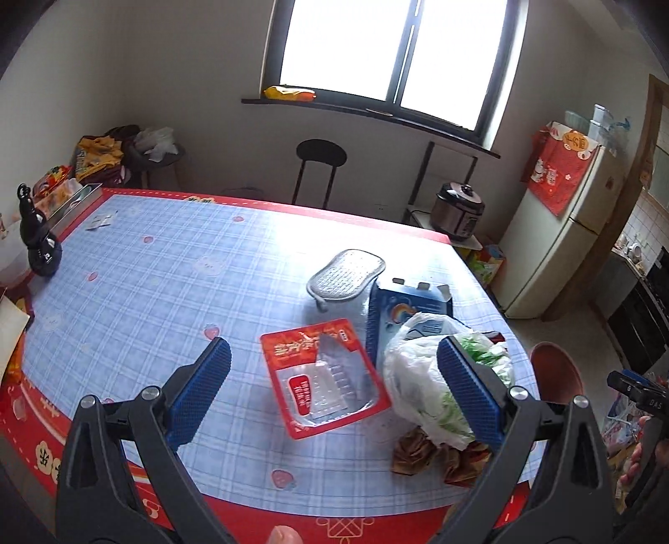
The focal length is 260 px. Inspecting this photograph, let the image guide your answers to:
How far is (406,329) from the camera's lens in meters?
0.33

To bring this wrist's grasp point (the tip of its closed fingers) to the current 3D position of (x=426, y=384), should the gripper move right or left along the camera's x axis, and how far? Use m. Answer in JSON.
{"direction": "right", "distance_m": 0.096}

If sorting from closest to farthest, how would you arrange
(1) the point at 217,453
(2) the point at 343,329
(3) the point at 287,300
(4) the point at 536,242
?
(1) the point at 217,453, (2) the point at 343,329, (3) the point at 287,300, (4) the point at 536,242

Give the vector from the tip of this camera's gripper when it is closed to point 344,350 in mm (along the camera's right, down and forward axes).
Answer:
(13, 72, 196)

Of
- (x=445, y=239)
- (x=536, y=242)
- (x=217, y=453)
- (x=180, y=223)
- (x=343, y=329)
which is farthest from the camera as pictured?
(x=536, y=242)

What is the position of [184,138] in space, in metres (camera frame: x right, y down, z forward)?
(-0.829, -0.719, 1.113)

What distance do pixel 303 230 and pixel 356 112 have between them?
0.93 m

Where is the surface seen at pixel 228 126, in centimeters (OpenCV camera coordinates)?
(-55.7, -74.8, 112.4)

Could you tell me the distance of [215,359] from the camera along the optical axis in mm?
94

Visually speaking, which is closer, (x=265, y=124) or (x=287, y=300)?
(x=287, y=300)

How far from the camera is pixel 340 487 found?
22.1cm

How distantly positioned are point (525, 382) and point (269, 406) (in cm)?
41.2

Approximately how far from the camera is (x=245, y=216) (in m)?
0.59

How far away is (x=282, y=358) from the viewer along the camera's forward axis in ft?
0.97

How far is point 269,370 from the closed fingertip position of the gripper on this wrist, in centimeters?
18.9

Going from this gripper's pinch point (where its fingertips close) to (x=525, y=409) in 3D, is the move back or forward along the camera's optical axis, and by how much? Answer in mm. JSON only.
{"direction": "back", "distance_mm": 76}

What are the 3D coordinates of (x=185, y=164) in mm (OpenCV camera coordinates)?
(-859, -600, 1214)

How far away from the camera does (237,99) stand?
40.83 inches

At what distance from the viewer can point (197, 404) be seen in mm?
75

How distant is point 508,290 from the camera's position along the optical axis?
1.54m

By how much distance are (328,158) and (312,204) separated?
0.41 m

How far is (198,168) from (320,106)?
29.83 inches

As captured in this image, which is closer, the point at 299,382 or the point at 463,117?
the point at 299,382

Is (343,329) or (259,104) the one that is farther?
(259,104)

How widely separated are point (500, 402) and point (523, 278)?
1.81 metres

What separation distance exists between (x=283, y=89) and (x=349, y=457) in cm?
142.9

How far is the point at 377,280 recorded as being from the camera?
38.9cm
